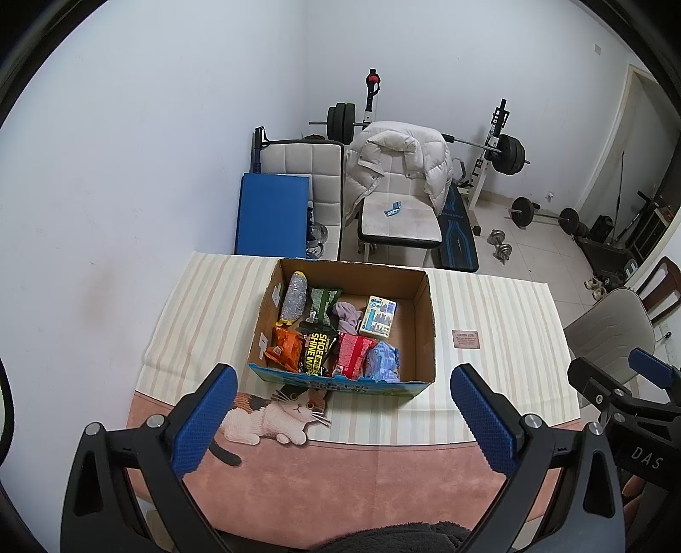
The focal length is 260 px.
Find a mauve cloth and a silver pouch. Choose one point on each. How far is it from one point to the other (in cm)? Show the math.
Mauve cloth: pixel (347, 315), depth ≈ 55.7 cm
Silver pouch: pixel (294, 297), depth ≈ 57.2 cm
Gap in the image plane ≈ 12.3 cm
Depth gap = 57.2 - 55.7 = 1.5 cm
Total distance = sqrt(gap in the image plane^2 + depth gap^2) = sqrt(12.3^2 + 1.5^2) = 12.4 cm
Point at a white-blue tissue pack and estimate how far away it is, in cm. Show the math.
Pixel: (377, 316)
Edge pixels: (364, 314), (393, 321)
Size in the image = sqrt((393 - 364)^2 + (321 - 314)^2) = 30 px
True size ≈ 6.3 cm
Distance = focal length * true size / size in the image = 260 * 6.3 / 30 = 54.6 cm
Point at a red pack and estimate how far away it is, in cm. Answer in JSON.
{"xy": [354, 353], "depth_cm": 49.9}
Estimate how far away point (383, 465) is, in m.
0.416
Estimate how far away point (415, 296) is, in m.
0.615
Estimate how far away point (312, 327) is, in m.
0.555
